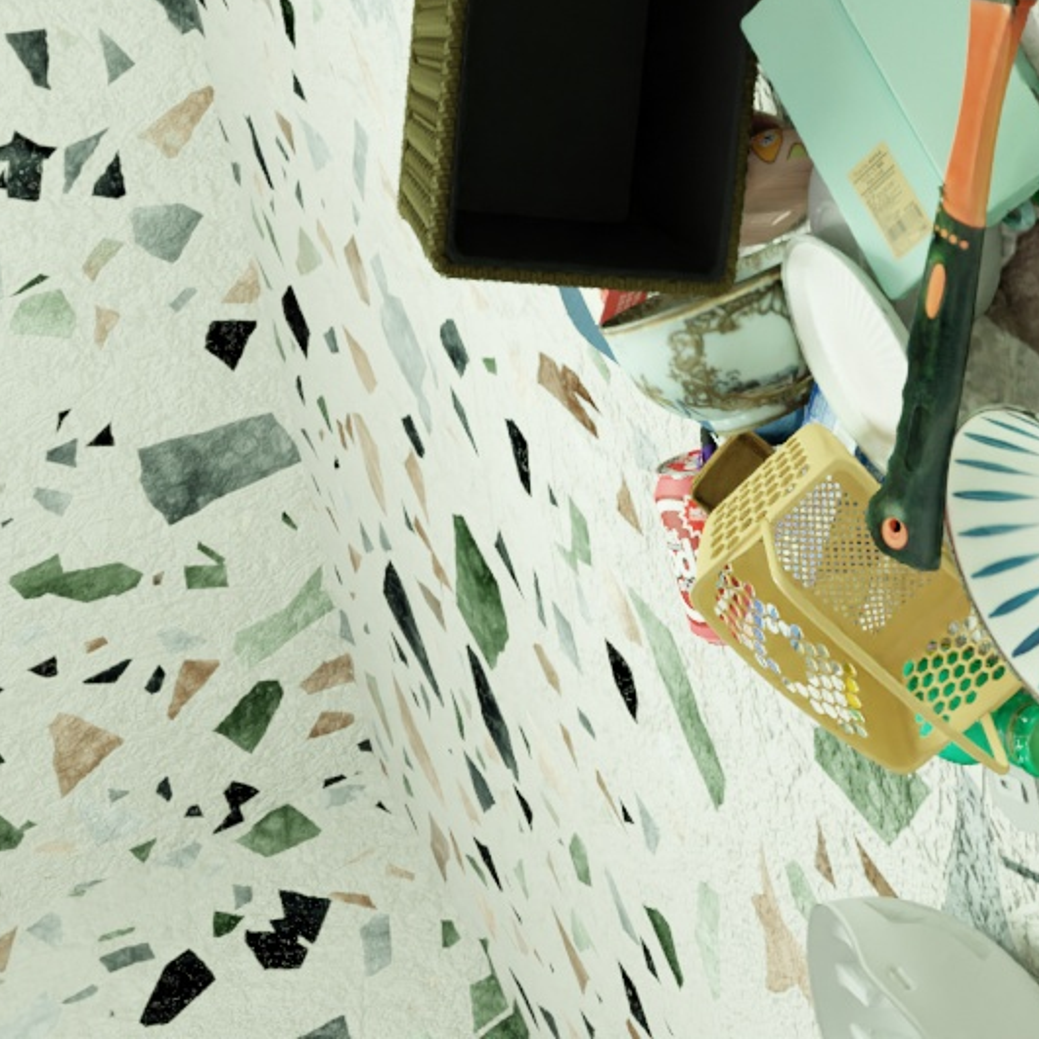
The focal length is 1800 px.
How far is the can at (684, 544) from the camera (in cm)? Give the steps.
Edge pixels: (712, 446), (708, 644)
Actual size: about 15.3 cm
Apparent size = sqrt((712 - 708)^2 + (644 - 446)^2) = 198 px
Distance = focal length * actual size / apparent size = 1800 * 15.3 / 198 = 139.1 cm
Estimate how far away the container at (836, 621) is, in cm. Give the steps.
Edge pixels: (748, 475), (1004, 769)
Actual size: about 21.9 cm
Apparent size = sqrt((1004 - 748)^2 + (769 - 475)^2) = 390 px
Distance = focal length * actual size / apparent size = 1800 * 21.9 / 390 = 101.1 cm
